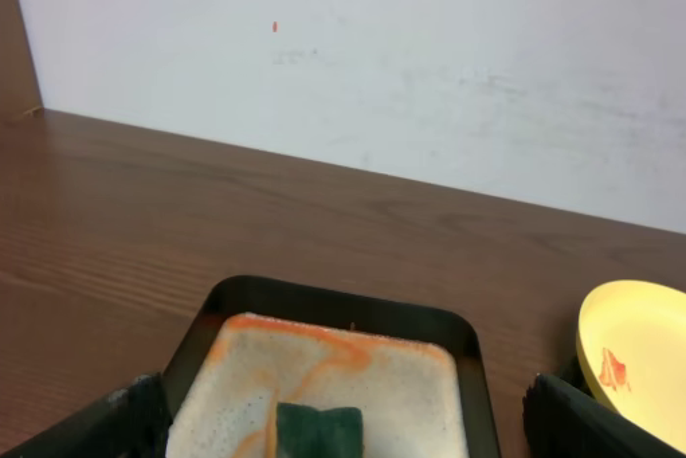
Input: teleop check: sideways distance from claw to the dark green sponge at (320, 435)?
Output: 0.5 inches left.
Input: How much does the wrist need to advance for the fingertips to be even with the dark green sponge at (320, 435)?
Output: 3.6 inches.
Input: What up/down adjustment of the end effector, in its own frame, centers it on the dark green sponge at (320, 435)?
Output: 4.8 inches down.
